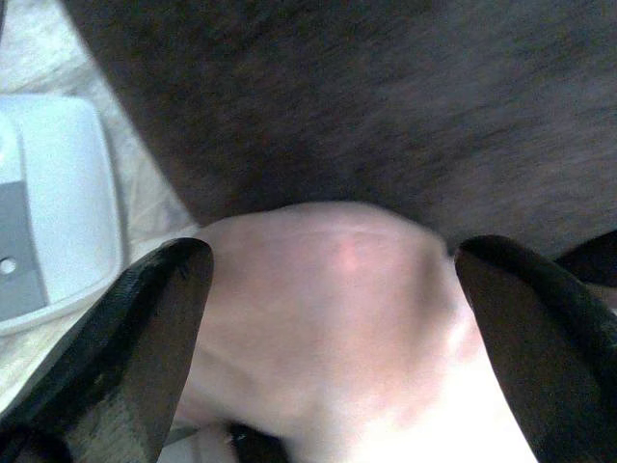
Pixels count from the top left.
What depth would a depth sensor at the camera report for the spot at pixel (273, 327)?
About 10.3 centimeters.
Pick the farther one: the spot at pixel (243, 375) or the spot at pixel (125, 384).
The spot at pixel (243, 375), by depth.
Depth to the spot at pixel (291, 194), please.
About 10.2 centimeters from the camera.
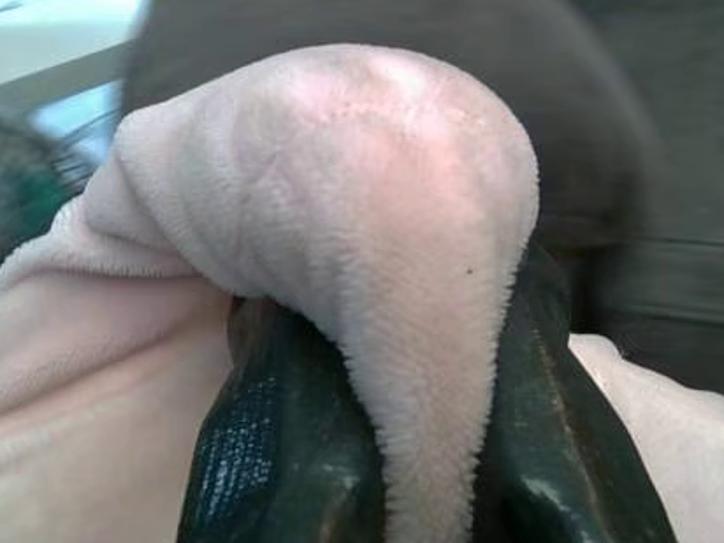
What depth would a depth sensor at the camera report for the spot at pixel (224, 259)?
About 7.3 centimeters.
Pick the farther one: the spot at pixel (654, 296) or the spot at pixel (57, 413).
The spot at pixel (654, 296), by depth.
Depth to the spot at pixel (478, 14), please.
About 31.4 centimeters from the camera.
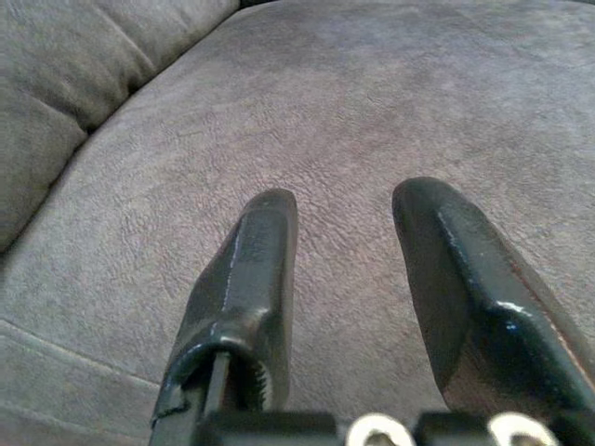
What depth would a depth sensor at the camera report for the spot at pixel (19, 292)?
About 17.8 centimeters.
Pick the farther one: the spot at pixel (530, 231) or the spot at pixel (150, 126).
The spot at pixel (150, 126), by depth.
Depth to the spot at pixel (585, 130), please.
About 20.8 centimeters from the camera.
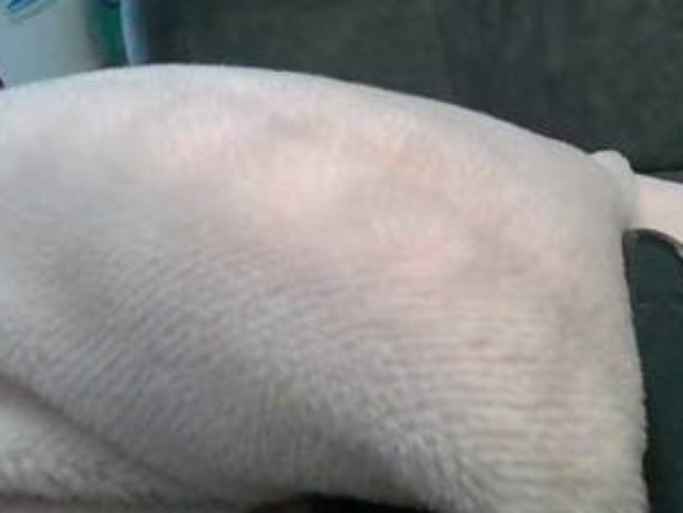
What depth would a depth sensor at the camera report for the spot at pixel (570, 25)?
About 66.6 centimeters.
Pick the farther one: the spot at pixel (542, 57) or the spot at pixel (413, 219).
The spot at pixel (542, 57), by depth.
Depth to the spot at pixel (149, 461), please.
About 6.1 centimeters from the camera.
